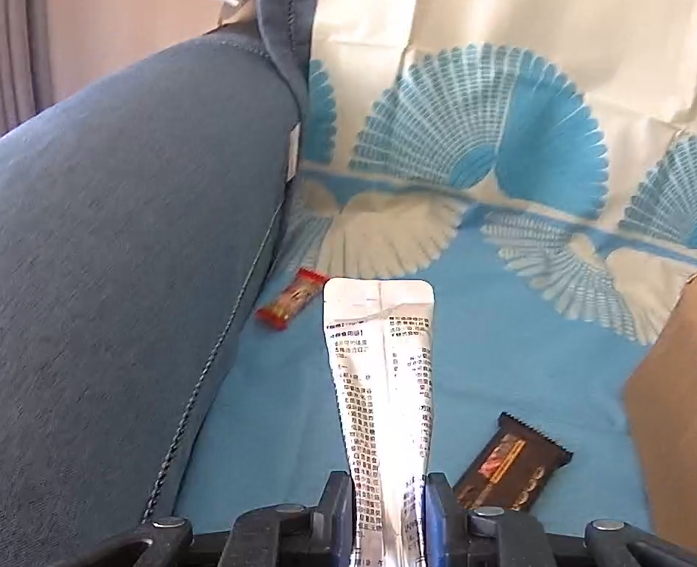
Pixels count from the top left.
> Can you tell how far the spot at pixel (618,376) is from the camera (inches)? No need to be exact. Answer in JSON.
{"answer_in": 16}
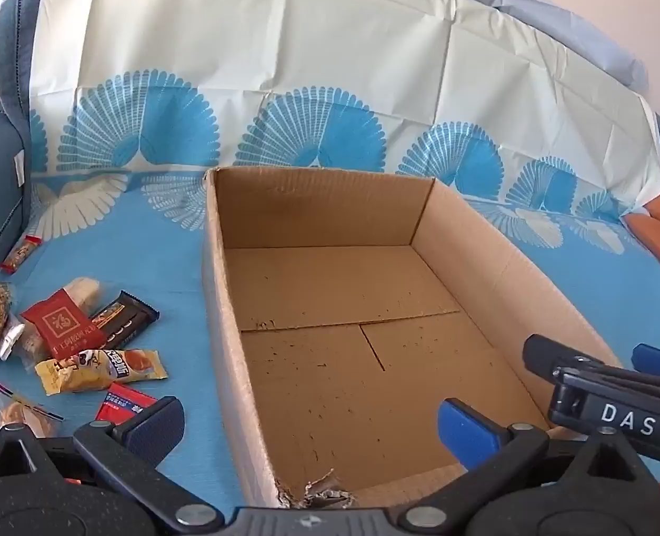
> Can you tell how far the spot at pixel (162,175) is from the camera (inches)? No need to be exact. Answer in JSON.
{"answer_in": 23}
